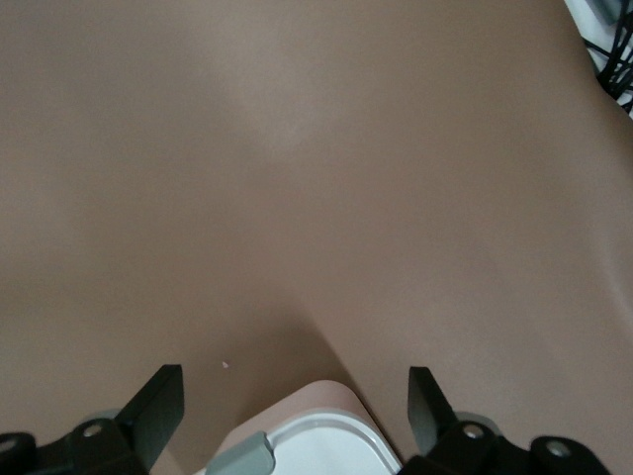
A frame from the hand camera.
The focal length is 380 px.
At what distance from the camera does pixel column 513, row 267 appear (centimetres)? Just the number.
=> 47.9
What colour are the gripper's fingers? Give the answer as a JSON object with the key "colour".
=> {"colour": "black"}
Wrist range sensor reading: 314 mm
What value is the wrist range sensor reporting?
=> 314 mm
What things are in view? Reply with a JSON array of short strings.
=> ["black gripper fingers", "tan surface", "white and pale pink object with a grey-green tab", "black cables", "tiny pale speck"]
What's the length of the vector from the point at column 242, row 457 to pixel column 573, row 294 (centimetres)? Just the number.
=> 43.2
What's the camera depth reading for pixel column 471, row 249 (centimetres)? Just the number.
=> 48.0
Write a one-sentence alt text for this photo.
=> A robot gripper's two black fingers reach over a smooth tan surface, with a white and pale pink object at the bottom edge.
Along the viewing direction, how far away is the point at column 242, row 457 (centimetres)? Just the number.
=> 33.5
